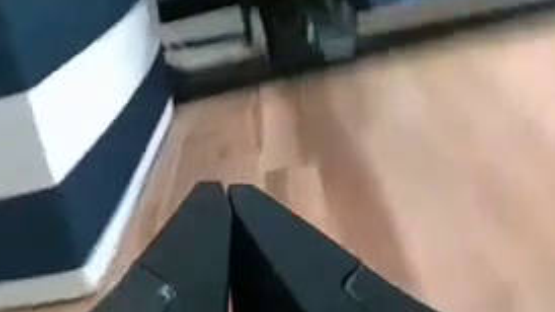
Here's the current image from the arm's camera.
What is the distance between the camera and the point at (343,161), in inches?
About 21.7in

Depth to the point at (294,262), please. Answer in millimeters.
About 78mm

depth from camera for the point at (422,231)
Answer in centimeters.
About 44.1cm

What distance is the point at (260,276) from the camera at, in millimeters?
About 82mm

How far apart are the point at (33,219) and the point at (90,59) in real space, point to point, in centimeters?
About 12.5cm

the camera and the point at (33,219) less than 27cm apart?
No

